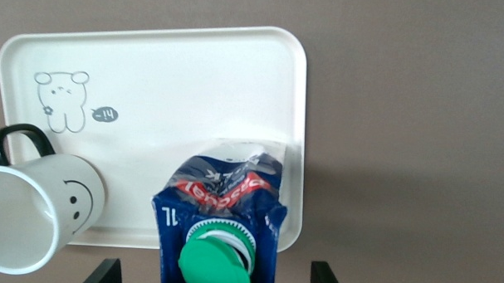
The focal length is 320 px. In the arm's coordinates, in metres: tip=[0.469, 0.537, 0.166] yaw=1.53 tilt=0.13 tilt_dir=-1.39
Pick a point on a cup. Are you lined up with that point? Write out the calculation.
Cup: pixel (34, 204)
Where the gripper would land: (219, 269)
Gap right in the picture ≈ -0.220 m
Gap up in the picture ≈ -0.017 m (measured parallel to the ground, though from here the point appears above the landing spot)
Picture right, in the arm's axes = (cos(yaw), sin(yaw)) = (cos(1.53), sin(1.53)) = (0.041, 0.999)
Picture up, in the arm's axes = (-sin(yaw), cos(yaw)) = (-0.999, 0.041)
Move = gap right × picture right + gap up × picture up = -0.220 × (0.041, 0.999) + (-0.017) × (-0.999, 0.041) = (0.008, -0.220) m
New position = tip + move = (0.469, 0.537) + (0.008, -0.220) = (0.477, 0.317) m
Length of the move = √(0.008² + (-0.220)²) = 0.220 m
Lined up (within 0.02 m)? 0.220 ≥ 0.02, so no
